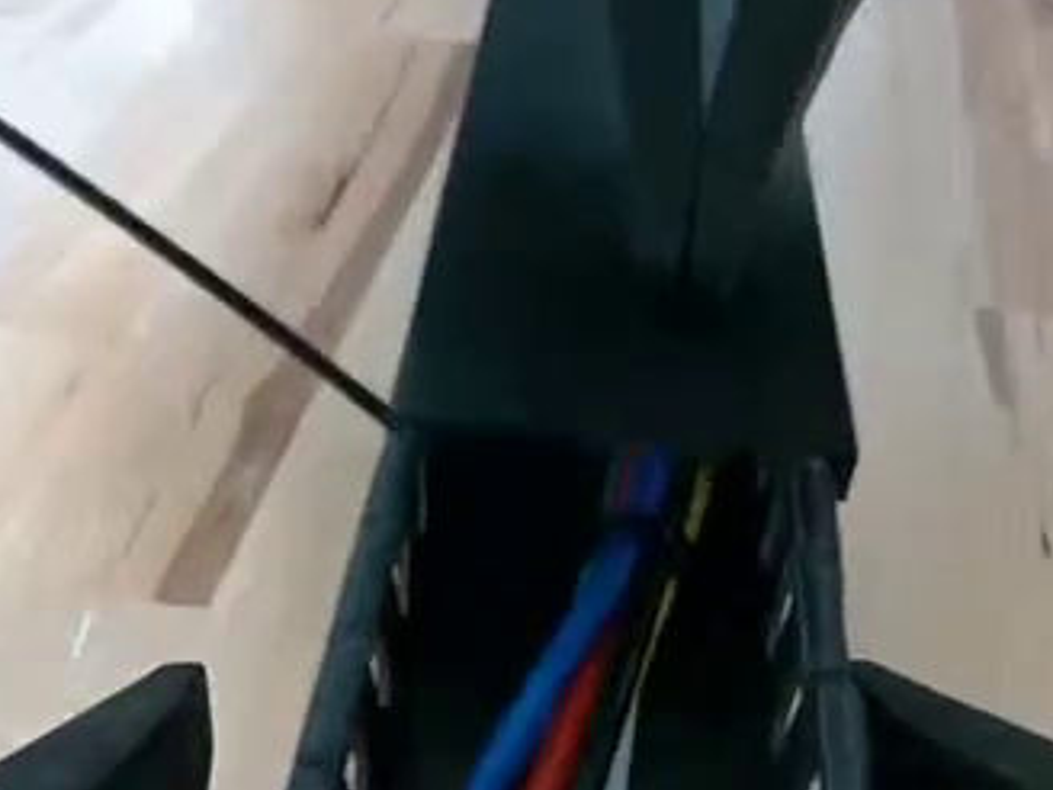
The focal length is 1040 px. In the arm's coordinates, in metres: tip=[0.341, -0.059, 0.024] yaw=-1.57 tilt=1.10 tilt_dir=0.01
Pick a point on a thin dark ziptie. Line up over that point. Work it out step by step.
Thin dark ziptie: pixel (72, 184)
Where the gripper would land: (527, 725)
Gap right in the picture ≈ -0.099 m
Gap up in the picture ≈ 0.173 m
Picture right, in the arm's axes = (cos(yaw), sin(yaw)) = (cos(-1.57), sin(-1.57)) = (0.001, -1.000)
Picture up, in the arm's axes = (-sin(yaw), cos(yaw)) = (1.000, 0.001)
Move = gap right × picture right + gap up × picture up = -0.099 × (0.001, -1.000) + 0.173 × (1.000, 0.001) = (0.173, 0.099) m
Target = tip + move = (0.341, -0.059) + (0.173, 0.099) = (0.514, 0.040) m
Distance to move = √(0.173² + 0.099²) = 0.199 m
Lined up already (within 0.02 m)? 0.199 ≥ 0.02, so no
